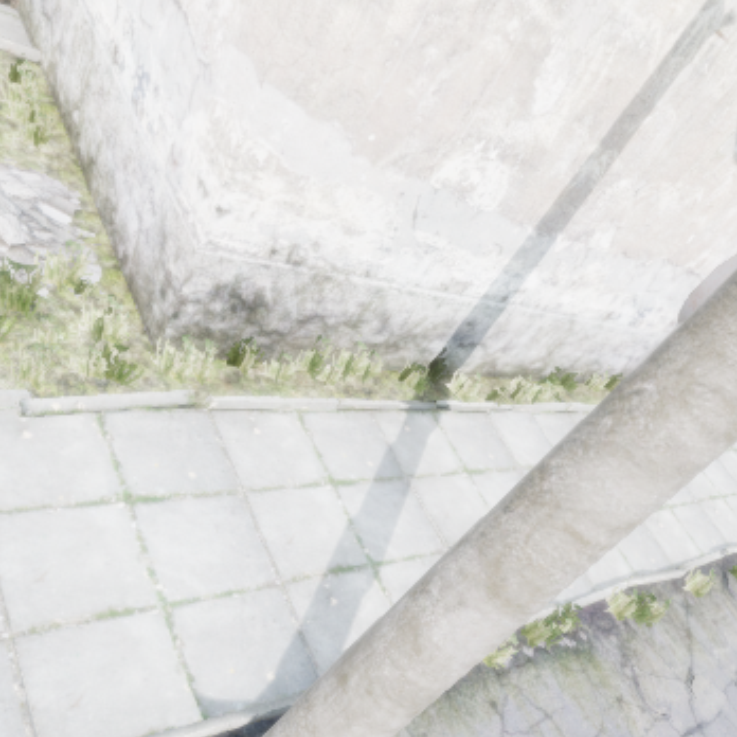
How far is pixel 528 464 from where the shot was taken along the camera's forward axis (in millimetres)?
9035

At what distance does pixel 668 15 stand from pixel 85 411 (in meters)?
6.43

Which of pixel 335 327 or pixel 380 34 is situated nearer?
pixel 380 34

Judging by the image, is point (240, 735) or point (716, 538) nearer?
point (240, 735)

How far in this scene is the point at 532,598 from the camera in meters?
2.48

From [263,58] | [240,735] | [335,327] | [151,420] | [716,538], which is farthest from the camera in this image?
[716,538]

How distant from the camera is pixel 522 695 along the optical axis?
6117 mm

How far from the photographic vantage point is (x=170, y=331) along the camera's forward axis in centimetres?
713

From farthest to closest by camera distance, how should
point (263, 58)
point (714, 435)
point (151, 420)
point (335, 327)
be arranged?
point (335, 327) > point (151, 420) > point (263, 58) > point (714, 435)

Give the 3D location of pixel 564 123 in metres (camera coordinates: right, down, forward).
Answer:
(2.04, -2.44, 7.10)

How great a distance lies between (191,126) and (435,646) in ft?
17.6

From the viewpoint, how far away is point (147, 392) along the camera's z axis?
6.68 meters

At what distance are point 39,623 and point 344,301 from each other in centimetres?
431

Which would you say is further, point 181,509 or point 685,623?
point 685,623

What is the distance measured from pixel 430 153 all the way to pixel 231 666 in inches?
191

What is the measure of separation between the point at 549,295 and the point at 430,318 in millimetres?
1858

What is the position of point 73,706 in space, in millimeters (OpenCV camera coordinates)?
(-1892, 2215, 4483)

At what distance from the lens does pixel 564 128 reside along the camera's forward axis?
281 inches

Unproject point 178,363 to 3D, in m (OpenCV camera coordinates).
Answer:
(-1.77, 0.01, 7.05)

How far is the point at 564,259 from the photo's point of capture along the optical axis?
8790 millimetres

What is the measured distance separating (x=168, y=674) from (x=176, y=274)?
12.0 ft

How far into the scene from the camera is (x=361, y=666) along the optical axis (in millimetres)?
3151

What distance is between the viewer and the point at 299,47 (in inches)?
220
